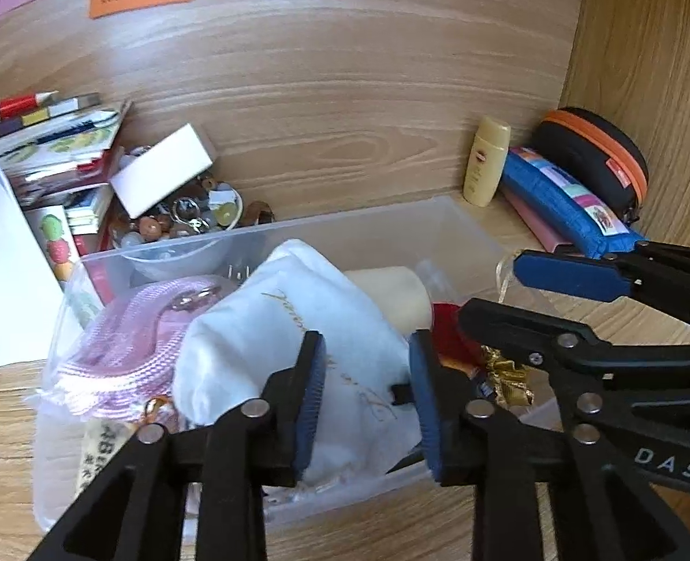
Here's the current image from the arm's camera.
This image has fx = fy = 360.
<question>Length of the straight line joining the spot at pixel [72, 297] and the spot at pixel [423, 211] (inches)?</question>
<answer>9.9 in.</answer>
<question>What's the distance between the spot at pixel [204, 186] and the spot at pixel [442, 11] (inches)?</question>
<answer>10.6 in.</answer>
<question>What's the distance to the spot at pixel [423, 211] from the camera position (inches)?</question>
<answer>9.3 in.</answer>
